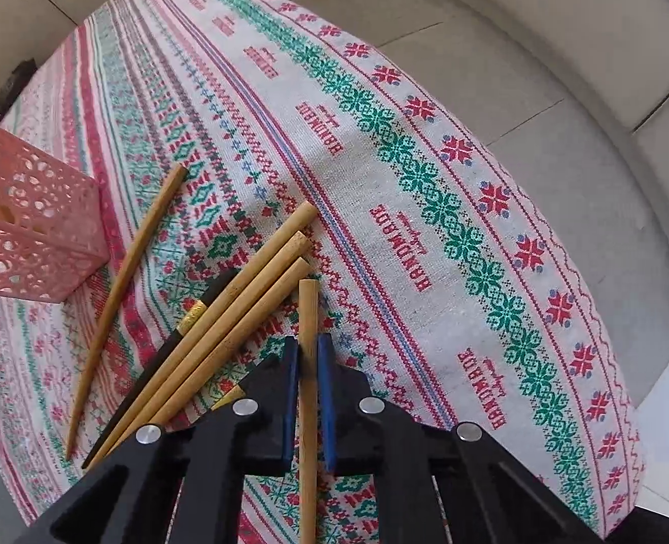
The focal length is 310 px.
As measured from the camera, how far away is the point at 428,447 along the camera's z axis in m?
0.07

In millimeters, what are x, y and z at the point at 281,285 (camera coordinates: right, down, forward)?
(-20, 5, 119)

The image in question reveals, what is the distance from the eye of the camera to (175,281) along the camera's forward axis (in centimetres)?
13.1

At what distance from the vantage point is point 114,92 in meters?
0.17

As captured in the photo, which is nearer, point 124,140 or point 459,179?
point 459,179

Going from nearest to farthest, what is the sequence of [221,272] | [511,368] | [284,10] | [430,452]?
1. [430,452]
2. [511,368]
3. [221,272]
4. [284,10]

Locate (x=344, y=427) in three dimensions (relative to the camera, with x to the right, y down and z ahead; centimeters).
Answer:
(0.3, 3.8, 7.0)

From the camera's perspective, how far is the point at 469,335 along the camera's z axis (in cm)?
11.0

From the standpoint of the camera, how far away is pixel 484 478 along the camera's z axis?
0.168 ft

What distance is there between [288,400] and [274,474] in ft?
0.07

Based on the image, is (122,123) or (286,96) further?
(122,123)

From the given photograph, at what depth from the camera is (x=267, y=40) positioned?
0.484 feet

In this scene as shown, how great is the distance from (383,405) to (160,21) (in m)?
0.32

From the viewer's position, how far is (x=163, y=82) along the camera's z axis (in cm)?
15.8

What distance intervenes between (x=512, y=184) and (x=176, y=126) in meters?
0.17

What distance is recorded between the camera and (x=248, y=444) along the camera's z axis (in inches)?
2.48

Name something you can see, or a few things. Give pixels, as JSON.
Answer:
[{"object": "basket", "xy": [24, 234]}]

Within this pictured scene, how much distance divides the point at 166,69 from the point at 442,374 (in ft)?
0.79
